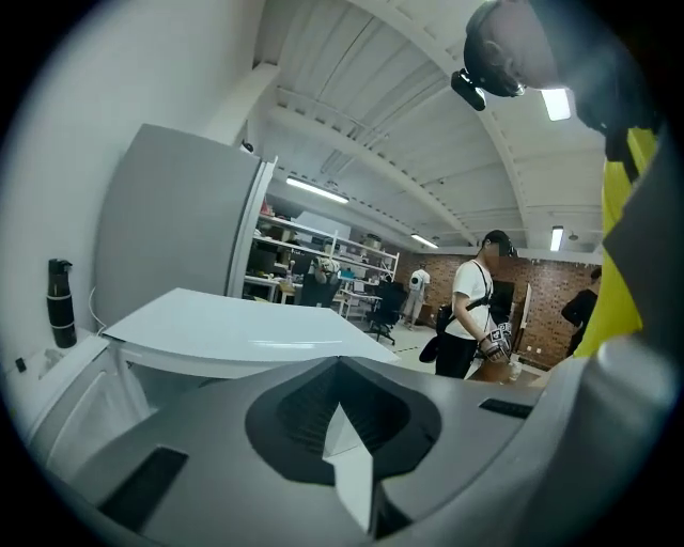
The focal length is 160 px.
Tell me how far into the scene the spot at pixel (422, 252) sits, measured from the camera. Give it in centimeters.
Maybe 460.3 centimeters.
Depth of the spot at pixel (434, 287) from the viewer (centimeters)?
The camera is 430.3 centimeters from the spot at pixel (434, 287).
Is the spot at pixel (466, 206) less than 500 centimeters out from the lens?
yes
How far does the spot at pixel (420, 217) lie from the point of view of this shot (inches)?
It's about 143.2 inches away.
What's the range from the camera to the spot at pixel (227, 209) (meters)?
Looks like 0.446 meters.
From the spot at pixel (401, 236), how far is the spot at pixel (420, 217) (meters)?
Approximately 1.002 meters.
